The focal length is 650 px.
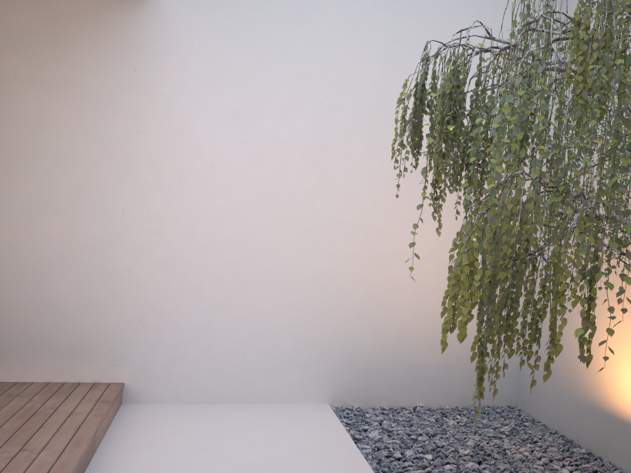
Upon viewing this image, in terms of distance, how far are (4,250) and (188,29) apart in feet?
5.66

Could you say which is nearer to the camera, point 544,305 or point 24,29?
point 544,305

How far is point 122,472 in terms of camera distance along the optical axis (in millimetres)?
3215

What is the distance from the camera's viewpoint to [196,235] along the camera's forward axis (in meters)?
4.52

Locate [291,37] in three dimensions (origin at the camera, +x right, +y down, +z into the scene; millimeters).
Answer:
(-166, -1326, 4603)

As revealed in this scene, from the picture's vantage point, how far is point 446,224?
4.76 metres

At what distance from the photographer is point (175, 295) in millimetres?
4509

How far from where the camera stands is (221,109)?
4.54 m

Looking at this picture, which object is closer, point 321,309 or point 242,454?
point 242,454

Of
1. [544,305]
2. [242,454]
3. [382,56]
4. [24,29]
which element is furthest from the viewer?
[382,56]

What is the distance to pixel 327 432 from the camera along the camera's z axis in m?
3.93

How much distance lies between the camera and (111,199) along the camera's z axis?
175 inches

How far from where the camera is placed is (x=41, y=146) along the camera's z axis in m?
4.41

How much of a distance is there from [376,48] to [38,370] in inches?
117

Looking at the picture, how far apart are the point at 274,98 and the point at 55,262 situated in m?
1.68

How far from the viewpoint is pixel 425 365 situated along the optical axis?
15.6 feet

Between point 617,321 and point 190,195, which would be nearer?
point 617,321

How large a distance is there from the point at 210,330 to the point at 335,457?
145 centimetres

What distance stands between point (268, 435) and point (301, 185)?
1.69 metres

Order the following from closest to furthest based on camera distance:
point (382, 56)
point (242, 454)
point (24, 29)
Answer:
point (242, 454) < point (24, 29) < point (382, 56)

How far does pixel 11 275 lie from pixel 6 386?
660 mm

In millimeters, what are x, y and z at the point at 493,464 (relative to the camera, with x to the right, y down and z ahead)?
(1004, 1286, 3476)

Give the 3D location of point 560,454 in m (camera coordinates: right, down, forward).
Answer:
(1.49, 1.33, 3.67)
